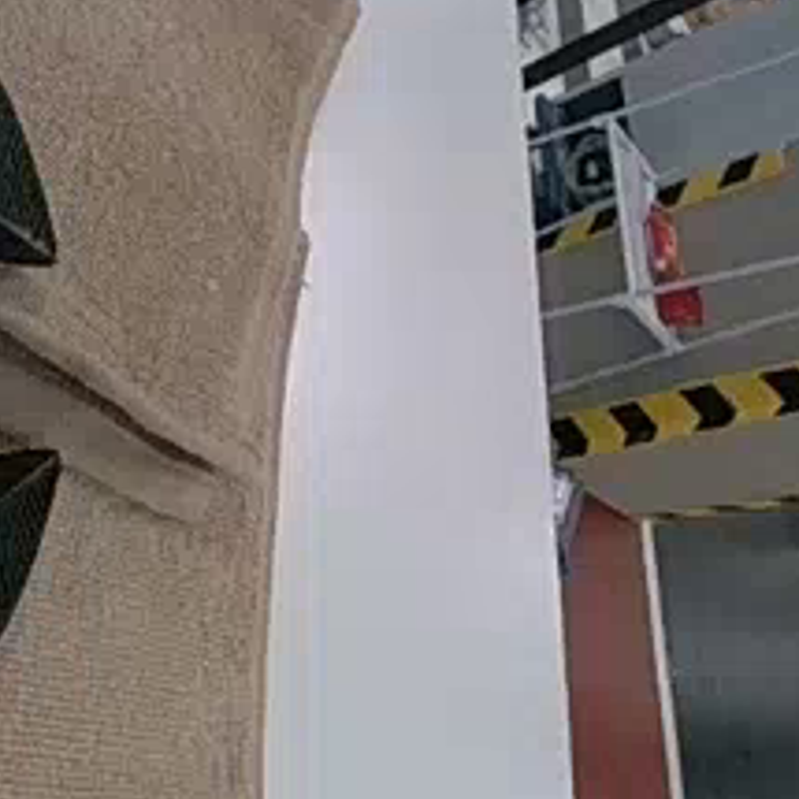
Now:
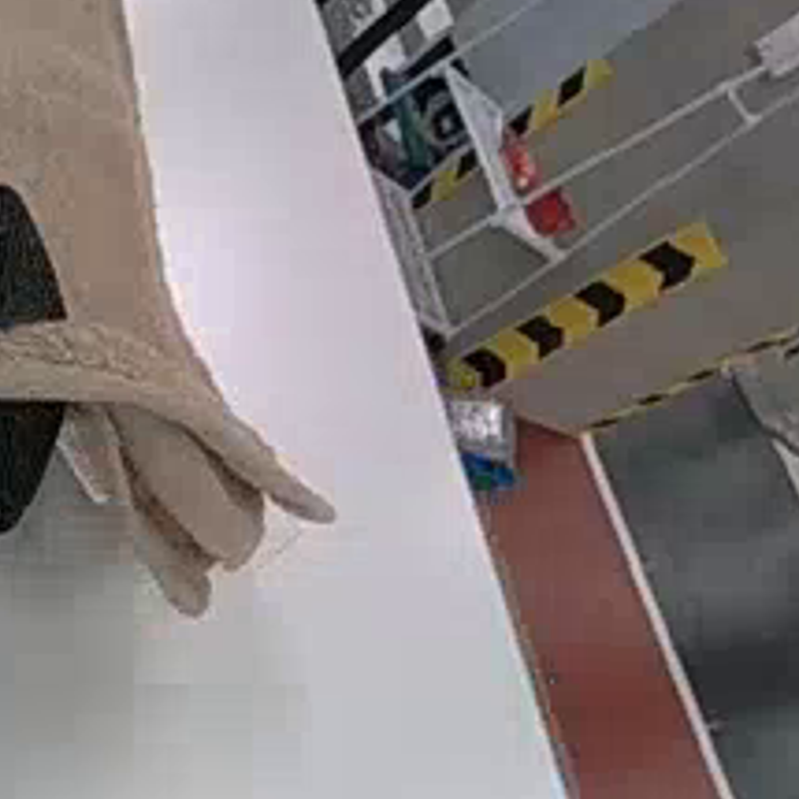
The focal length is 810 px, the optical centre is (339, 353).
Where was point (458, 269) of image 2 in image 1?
[566, 334]
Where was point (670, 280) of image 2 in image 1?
[790, 406]
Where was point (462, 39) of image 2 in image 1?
[634, 96]
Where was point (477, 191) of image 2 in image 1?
[607, 255]
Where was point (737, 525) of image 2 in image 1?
[775, 640]
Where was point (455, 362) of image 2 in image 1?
hidden
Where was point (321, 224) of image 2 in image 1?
[486, 499]
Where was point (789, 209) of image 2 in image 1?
out of view
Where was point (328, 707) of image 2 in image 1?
out of view
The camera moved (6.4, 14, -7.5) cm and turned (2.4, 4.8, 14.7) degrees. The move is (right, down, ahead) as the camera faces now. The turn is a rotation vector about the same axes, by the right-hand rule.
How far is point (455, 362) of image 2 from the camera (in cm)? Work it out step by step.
In image 1: hidden, so can't triangulate
Depth by eye ≈ 233.7 cm
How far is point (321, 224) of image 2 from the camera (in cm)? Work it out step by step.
In image 1: (486, 499)
Lens distortion: small
Without the rotation = (486, 499) rotated by (-2.4, -4.8, -14.7) degrees = (455, 498)
Shift in y = 498 − 224 = 274 px
Pixels from centre = 498 − 353 = 145 px
Depth = (focal length × move down − pixels from centre × move ahead) / shift = (810 × 14 − 145 × (-7.5)) / 274 = (11340 − (-1087.5)) / 274 = 12427.5 / 274 = 45.4 cm
